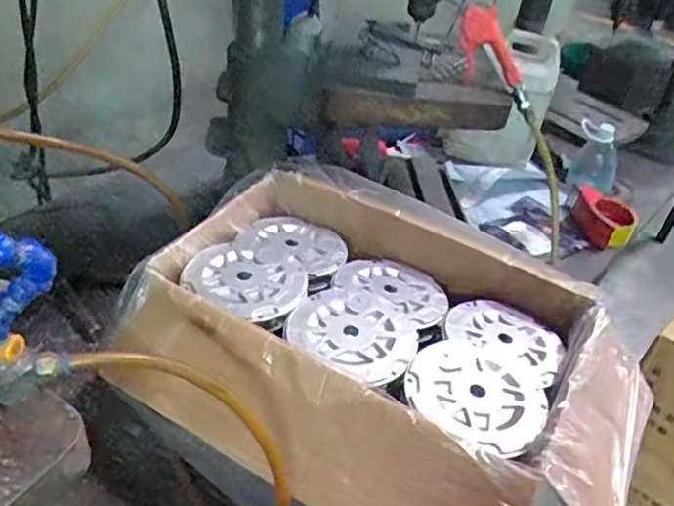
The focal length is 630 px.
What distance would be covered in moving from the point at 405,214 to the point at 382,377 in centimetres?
24.3

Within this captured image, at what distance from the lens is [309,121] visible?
95.7 centimetres

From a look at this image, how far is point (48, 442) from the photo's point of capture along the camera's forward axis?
383 mm

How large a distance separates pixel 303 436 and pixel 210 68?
94.7cm

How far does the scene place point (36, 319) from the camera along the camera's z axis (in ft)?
2.856

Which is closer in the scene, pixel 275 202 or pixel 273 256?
pixel 273 256

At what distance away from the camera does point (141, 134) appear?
1311mm

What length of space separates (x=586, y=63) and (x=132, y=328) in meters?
1.554

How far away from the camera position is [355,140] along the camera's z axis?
111.2 centimetres

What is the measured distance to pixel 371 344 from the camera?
64.9cm

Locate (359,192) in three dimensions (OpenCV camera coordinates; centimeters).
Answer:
(3.1, -8.0, 83.8)

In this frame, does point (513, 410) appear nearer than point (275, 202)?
Yes

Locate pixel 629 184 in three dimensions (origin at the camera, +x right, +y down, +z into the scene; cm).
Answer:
(70.2, -16.5, 150.6)

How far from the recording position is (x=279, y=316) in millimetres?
674

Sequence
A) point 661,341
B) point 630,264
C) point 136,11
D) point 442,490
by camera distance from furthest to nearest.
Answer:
point 630,264
point 136,11
point 661,341
point 442,490

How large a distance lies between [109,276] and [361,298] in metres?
0.411

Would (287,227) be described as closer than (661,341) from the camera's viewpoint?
Yes

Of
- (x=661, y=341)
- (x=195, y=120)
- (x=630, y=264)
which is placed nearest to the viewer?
(x=661, y=341)

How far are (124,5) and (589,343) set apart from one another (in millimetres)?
952

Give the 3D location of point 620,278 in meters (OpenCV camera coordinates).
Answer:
(0.863, 0.079, 1.910)

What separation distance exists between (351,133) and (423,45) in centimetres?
22.5

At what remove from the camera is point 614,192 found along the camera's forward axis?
58.05 inches

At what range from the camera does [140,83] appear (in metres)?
1.230
